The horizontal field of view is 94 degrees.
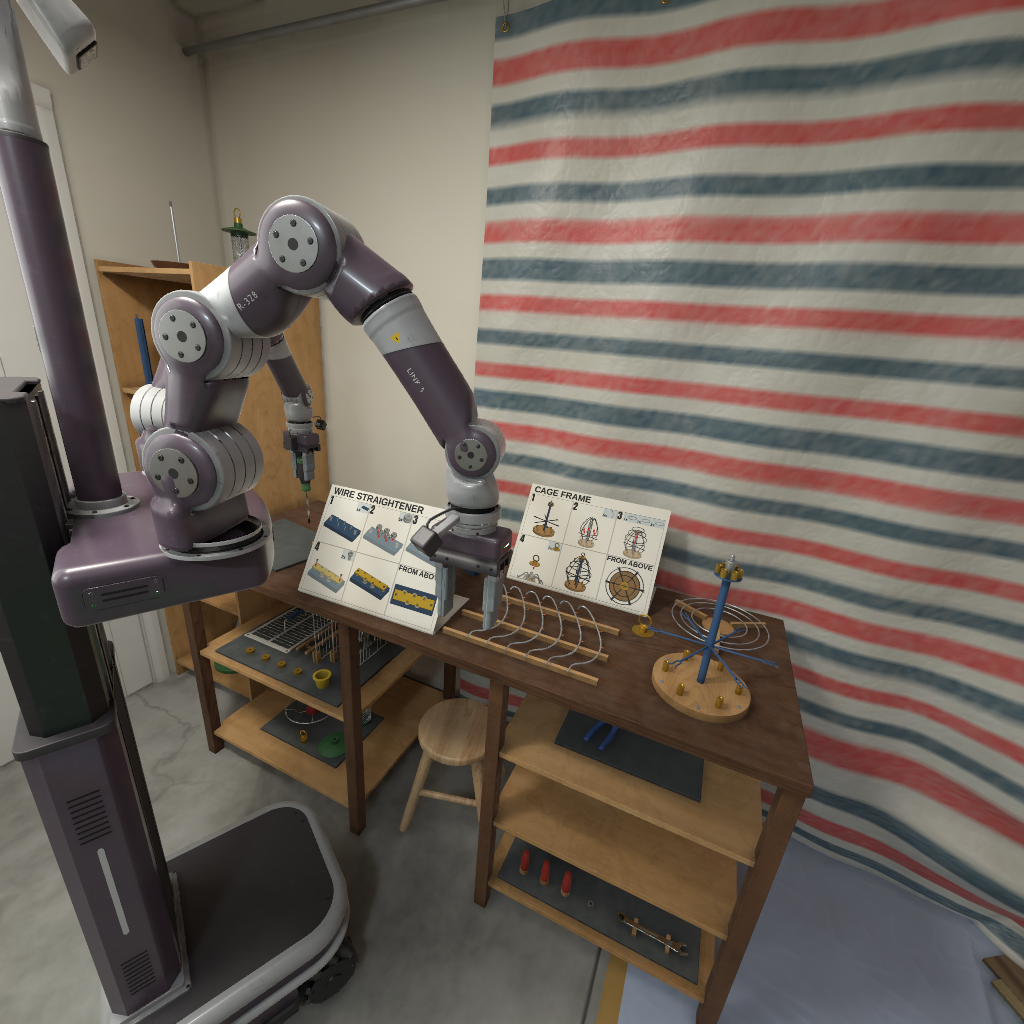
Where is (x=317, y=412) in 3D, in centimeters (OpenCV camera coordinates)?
(-77.0, -39.4, 187.2)

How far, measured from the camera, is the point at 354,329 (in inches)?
68.94

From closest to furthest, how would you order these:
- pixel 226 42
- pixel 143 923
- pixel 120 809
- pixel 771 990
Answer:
pixel 120 809, pixel 143 923, pixel 771 990, pixel 226 42

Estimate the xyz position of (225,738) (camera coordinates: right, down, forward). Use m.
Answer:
(-1.003, 0.793, 1.655)

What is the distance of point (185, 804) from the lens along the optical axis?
152.0cm

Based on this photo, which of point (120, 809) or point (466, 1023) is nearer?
point (120, 809)

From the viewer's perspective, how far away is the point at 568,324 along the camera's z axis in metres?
1.386

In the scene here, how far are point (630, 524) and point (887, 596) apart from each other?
2.202 ft

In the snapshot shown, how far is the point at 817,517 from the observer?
1263 millimetres

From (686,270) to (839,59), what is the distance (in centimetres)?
47.1

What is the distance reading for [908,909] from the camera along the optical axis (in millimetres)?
1386

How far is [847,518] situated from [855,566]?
0.428 ft

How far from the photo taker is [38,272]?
58.0cm

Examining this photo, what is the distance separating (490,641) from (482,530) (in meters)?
0.629

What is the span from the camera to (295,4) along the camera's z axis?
149.6 cm

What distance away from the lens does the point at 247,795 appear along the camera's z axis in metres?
1.565

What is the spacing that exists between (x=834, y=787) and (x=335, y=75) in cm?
270.1

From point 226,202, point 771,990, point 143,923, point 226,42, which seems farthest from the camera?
point 226,202

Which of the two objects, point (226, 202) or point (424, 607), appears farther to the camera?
point (226, 202)

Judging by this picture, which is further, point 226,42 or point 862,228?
point 226,42

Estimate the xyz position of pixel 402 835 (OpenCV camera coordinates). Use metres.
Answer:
(-0.343, 1.013, 1.480)

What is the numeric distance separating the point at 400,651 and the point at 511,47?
1786 millimetres

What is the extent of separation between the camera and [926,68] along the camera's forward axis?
942 millimetres
